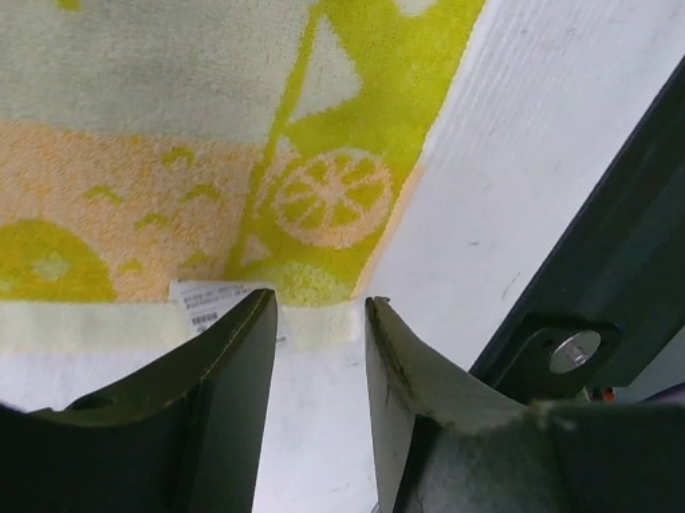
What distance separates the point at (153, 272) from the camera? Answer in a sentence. In this image, the depth of the point at (153, 272) is roughly 161 mm.
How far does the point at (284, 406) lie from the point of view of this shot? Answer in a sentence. The point at (284, 406) is at a depth of 224 mm.
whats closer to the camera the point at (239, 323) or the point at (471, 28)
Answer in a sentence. Comparing how far the point at (239, 323) and the point at (471, 28) are from the camera, the nearer is the point at (239, 323).
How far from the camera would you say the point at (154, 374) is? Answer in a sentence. The camera sees the point at (154, 374) at a depth of 88 mm.
